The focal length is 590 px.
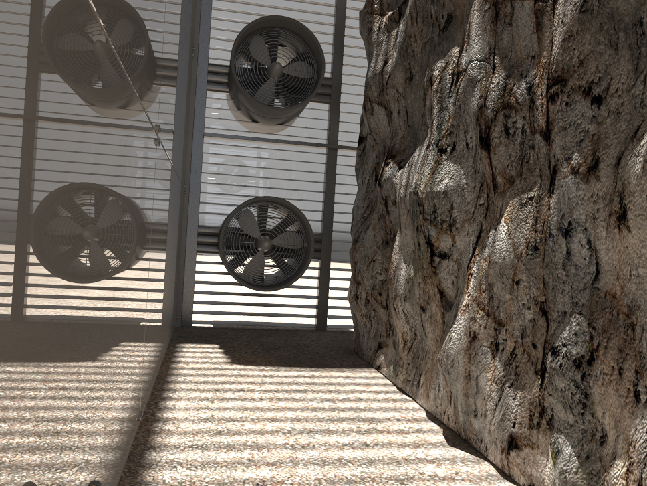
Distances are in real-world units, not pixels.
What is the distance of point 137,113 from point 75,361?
1833 mm

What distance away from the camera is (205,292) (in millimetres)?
11121

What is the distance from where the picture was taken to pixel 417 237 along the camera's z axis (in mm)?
6411

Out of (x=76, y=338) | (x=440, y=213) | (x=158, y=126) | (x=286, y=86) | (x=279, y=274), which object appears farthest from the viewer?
(x=286, y=86)

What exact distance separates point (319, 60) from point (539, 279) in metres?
7.06

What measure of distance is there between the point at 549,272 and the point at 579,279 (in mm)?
314

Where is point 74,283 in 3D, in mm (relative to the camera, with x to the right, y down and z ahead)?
(-906, 147, 2169)

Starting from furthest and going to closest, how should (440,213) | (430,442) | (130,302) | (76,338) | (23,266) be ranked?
(440,213) → (430,442) → (130,302) → (76,338) → (23,266)

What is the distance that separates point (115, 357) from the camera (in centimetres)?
335

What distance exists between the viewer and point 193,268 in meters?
11.1

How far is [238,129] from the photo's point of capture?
1133cm

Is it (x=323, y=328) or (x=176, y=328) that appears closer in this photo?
(x=176, y=328)

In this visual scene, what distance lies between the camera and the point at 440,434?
218 inches

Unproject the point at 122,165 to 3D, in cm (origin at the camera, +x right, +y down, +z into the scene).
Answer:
(-106, -41, 315)

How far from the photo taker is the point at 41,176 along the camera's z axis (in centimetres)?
166

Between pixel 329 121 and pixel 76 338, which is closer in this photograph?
pixel 76 338

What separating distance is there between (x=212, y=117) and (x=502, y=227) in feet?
25.1

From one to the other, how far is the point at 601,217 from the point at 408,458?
2.48 meters

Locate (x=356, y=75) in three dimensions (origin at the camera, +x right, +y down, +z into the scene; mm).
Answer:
(645, -3264, 11530)

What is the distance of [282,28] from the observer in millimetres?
10358

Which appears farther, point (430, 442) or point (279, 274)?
point (279, 274)

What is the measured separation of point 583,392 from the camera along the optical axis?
380 cm

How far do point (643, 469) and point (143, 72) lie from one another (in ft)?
12.2
